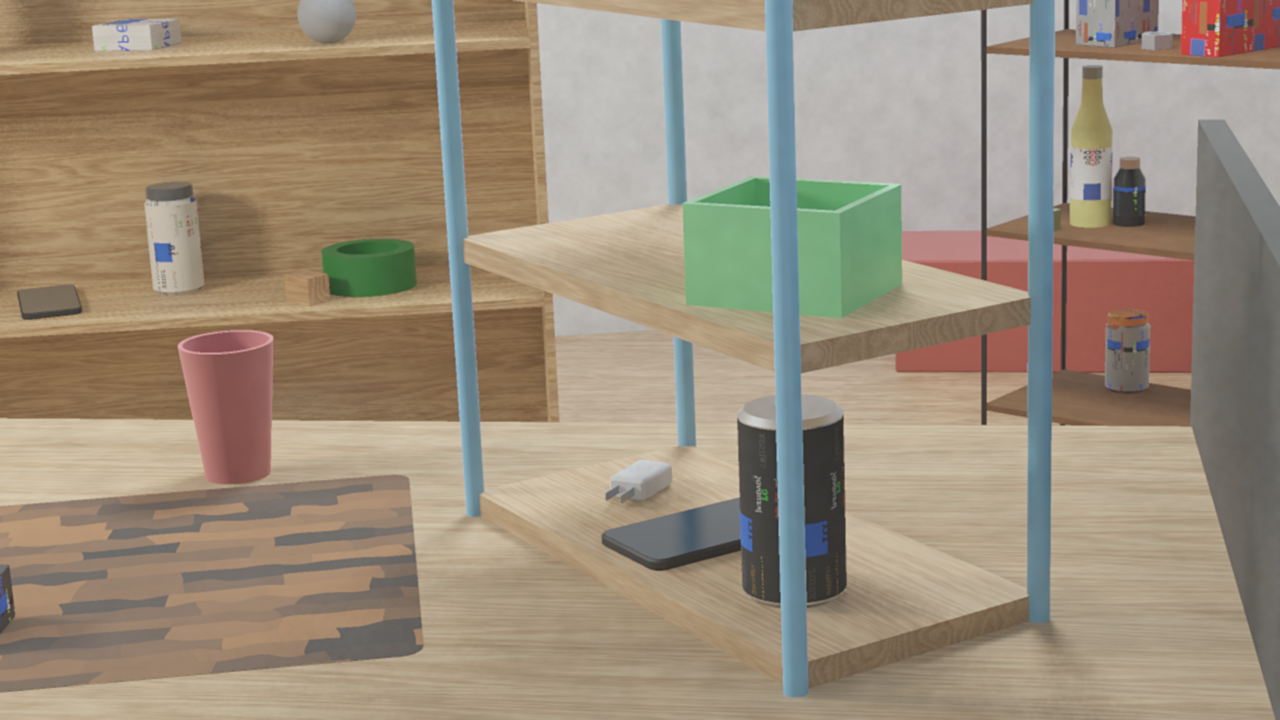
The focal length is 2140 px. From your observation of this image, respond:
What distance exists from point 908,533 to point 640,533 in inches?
7.67

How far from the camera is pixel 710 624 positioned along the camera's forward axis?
4.314 feet

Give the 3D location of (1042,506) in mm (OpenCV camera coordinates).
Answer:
(247, 90, 1311)

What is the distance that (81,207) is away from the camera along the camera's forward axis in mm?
2655

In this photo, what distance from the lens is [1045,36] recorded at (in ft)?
4.06

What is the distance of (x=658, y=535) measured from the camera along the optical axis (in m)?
1.44

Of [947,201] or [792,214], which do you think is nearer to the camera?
[792,214]

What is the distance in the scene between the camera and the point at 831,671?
1.26 metres

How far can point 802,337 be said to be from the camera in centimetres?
121.0

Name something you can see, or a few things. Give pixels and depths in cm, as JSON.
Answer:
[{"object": "cup", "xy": [231, 402], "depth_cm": 164.7}, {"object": "can", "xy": [817, 500], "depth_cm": 130.5}]

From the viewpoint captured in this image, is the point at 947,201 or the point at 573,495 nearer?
the point at 573,495

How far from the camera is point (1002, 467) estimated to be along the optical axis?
5.351ft

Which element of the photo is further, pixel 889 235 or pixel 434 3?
pixel 434 3

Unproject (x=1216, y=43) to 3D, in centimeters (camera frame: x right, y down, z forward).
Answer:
(76.7, -42.1, 284.3)

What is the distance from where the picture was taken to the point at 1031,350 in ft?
4.23

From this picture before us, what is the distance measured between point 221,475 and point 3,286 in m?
1.12

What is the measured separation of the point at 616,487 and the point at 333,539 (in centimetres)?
20.7

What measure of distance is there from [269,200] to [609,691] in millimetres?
1533
